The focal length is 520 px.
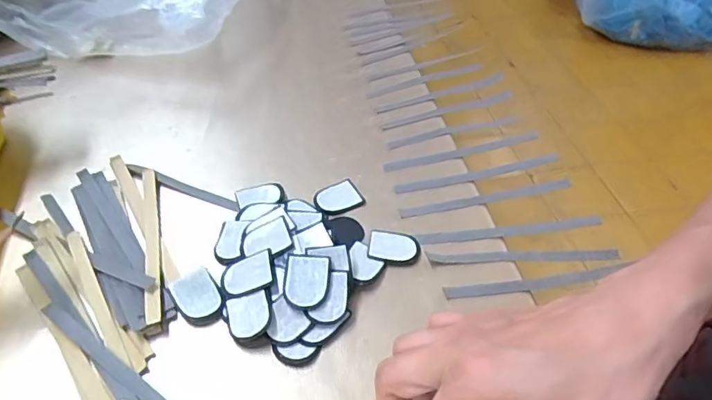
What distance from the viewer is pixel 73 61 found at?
50.8 cm

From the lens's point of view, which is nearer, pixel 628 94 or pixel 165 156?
pixel 165 156

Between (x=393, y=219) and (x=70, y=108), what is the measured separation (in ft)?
0.99

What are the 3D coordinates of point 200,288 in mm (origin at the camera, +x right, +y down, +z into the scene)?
(-93, 53, 315)

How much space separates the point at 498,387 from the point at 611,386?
0.04m

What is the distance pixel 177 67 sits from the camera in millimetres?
509

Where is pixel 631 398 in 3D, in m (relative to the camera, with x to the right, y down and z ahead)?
(0.108, 0.078, 0.205)

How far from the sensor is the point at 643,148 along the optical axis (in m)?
1.72

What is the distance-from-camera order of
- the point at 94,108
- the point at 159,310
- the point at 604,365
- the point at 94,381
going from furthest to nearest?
the point at 94,108 → the point at 159,310 → the point at 94,381 → the point at 604,365

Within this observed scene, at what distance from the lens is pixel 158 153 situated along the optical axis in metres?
0.41

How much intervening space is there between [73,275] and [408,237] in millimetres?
212

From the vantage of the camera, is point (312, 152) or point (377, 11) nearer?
point (312, 152)

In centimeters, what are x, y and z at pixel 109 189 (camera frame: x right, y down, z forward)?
(-17.4, -0.7, 37.1)

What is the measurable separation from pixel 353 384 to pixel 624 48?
2156mm

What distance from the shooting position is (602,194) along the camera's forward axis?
55.51 inches

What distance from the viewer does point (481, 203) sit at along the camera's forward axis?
38.1 centimetres

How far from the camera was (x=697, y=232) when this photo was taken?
0.26 m

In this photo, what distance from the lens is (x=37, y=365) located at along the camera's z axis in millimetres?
296

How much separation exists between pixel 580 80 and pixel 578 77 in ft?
0.07

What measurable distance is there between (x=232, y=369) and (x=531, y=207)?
1.898ft

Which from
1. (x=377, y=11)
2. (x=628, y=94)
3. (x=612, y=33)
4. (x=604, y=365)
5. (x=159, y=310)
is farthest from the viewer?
(x=612, y=33)

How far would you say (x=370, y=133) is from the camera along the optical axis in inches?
17.19

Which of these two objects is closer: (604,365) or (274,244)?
(604,365)
